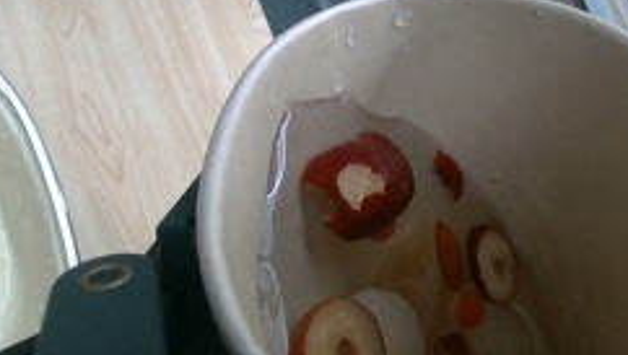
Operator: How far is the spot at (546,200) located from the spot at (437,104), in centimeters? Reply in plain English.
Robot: The spot at (546,200) and the spot at (437,104) are 3.1 centimeters apart.
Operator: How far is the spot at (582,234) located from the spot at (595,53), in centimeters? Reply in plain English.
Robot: The spot at (582,234) and the spot at (595,53) are 3.6 centimeters apart.
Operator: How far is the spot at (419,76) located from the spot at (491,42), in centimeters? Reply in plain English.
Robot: The spot at (419,76) and the spot at (491,42) are 1.7 centimeters apart.
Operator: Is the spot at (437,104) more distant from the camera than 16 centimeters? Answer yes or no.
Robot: No.
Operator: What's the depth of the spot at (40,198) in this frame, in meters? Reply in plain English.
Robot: The camera is separated from the spot at (40,198) by 0.205 meters.
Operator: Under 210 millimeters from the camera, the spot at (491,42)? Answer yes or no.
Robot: Yes.
